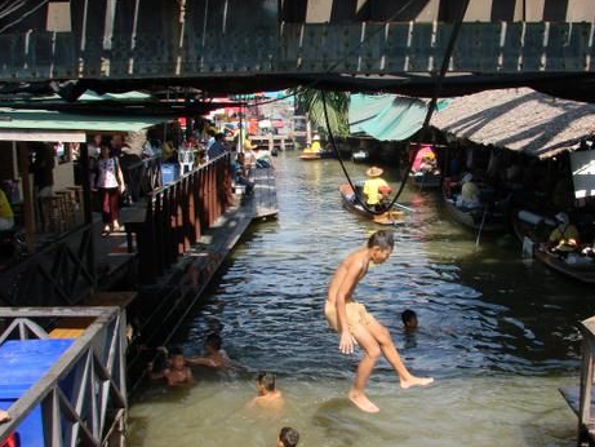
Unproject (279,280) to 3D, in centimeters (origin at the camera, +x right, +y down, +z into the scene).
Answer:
(-41, 131, 1793)

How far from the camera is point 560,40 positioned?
28.8 ft

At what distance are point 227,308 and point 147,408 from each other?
16.7 ft

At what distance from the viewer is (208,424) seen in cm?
1030

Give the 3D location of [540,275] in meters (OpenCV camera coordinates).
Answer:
(5.53, 1.19, 17.68)

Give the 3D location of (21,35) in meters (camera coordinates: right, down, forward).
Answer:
(-3.09, -2.10, 8.93)

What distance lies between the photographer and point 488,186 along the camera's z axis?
25042 millimetres

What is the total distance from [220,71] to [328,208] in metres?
19.4

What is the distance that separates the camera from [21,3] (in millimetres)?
8601

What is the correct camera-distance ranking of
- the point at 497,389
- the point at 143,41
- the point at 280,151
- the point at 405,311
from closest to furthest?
1. the point at 143,41
2. the point at 497,389
3. the point at 405,311
4. the point at 280,151

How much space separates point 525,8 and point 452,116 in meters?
22.6

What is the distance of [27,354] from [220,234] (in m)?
13.7

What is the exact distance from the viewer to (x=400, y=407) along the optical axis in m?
10.7

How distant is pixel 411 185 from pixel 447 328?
62.4 ft

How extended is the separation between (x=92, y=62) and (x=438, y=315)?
862 centimetres

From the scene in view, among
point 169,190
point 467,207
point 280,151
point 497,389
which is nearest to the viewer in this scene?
point 497,389

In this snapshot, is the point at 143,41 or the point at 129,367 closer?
the point at 143,41

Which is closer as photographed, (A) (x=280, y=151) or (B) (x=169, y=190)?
(B) (x=169, y=190)

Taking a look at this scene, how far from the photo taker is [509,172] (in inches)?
993

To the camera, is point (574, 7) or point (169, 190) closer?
point (574, 7)

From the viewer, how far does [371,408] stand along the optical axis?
25.8 ft

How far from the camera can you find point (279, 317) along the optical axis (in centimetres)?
1509

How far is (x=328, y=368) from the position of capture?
480 inches
